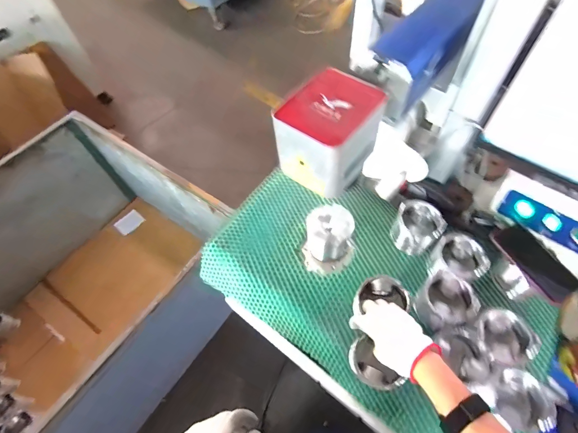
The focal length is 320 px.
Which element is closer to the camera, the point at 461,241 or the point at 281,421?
the point at 461,241

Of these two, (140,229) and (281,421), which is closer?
(281,421)

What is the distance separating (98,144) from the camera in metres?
1.262

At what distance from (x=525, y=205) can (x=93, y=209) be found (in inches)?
61.42

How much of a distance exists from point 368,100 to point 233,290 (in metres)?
0.514

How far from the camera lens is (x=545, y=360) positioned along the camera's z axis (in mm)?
598

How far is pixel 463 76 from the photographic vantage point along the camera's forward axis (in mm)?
538

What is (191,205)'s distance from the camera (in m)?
1.140

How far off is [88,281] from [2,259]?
0.894 feet

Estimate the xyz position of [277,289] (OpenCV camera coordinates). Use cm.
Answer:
(-2.3, 15.7, 69.4)

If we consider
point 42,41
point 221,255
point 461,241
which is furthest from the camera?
point 42,41

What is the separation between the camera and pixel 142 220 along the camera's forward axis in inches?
57.82

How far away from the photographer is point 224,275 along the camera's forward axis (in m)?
0.738

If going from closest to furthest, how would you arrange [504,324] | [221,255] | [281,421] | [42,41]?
[504,324], [221,255], [281,421], [42,41]

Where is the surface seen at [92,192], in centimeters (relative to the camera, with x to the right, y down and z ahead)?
(-81.7, -9.9, 140.0)

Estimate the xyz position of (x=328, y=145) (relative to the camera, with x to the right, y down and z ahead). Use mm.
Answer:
(45, -80, 363)

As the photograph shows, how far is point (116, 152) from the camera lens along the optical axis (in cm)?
135.7

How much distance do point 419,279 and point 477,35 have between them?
457 millimetres

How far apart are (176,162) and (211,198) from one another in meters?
1.244

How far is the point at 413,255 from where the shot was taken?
2.359 feet

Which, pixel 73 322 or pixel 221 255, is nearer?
pixel 221 255

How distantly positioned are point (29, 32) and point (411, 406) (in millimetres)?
2341

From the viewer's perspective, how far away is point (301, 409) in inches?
51.26
